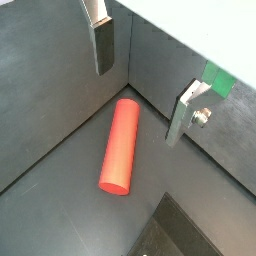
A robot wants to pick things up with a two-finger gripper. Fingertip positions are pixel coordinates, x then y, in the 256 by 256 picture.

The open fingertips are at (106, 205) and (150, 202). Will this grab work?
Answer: No

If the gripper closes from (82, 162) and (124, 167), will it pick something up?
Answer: No

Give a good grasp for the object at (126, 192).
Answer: [[104, 142], [140, 149]]

